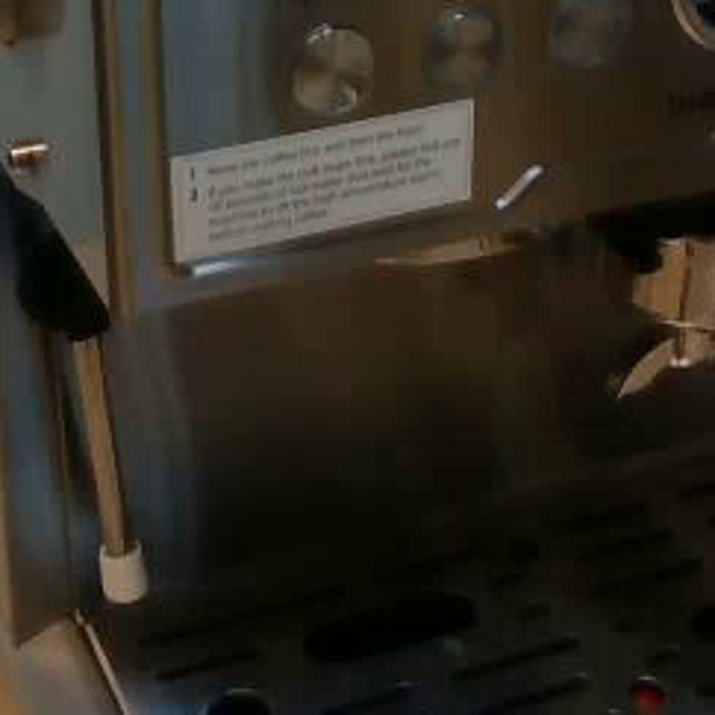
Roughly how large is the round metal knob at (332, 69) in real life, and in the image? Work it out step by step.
Real size ≈ 1.9 cm
Edges: (326, 116), (339, 26)
Apparent size = √((339 - 326)² + (116 - 26)²) = 91 px
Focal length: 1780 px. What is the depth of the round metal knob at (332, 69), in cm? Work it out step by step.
Distance = focal length × real size / apparent size = 1780 × 1.9 / 91 = 37.2 cm
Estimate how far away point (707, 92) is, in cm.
39.2
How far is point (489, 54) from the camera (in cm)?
36.5
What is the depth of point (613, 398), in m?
0.591
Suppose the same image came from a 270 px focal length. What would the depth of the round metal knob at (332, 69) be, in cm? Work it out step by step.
Distance = focal length × real size / apparent size = 270 × 1.9 / 91 = 5.6 cm
